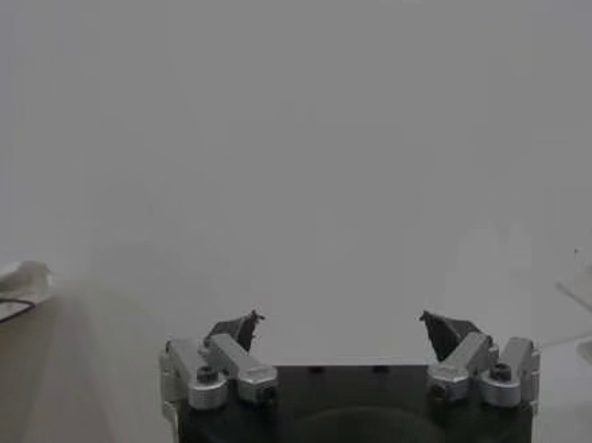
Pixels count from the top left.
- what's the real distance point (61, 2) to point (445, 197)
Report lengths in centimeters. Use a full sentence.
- Going straight from point (61, 2) to point (445, 197) covers 58.4 cm.
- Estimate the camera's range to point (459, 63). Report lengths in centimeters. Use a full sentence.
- The estimated depth of point (459, 63) from the camera is 58.6 cm.
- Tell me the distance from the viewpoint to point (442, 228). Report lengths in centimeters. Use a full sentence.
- The camera is separated from point (442, 228) by 62.7 cm.
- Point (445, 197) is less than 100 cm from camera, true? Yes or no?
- yes
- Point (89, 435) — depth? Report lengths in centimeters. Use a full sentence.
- The camera is separated from point (89, 435) by 71.6 cm.
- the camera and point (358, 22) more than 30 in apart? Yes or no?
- no
